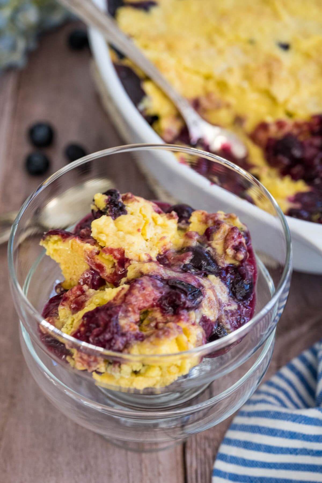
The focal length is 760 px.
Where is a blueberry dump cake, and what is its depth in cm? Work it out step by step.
Position in the image: (148, 286)
Endpoints: (45, 318), (252, 253)
Size in the image = √((252 − 45)² + (318 − 253)²) = 217 px
True size ≈ 7.9 cm
Depth = focal length × true size / size in the image = 760 × 7.9 / 217 = 27.7 cm
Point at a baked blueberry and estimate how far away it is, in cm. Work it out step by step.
Position in the image: (201, 262)
Endpoints: (184, 251), (219, 272)
Size in the image = √((219 − 184)² + (272 − 251)²) = 41 px
True size ≈ 1.5 cm
Depth = focal length × true size / size in the image = 760 × 1.5 / 41 = 27.8 cm
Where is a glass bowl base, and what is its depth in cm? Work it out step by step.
Position in the image: (152, 398)
Endpoints: (109, 400), (207, 386)
Size in the image = √((207 − 109)² + (400 − 386)²) = 99 px
True size ≈ 4.0 cm
Depth = focal length × true size / size in the image = 760 × 4.0 / 99 = 30.7 cm
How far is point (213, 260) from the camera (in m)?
0.281
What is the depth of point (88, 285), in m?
0.277
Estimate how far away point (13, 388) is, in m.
0.337
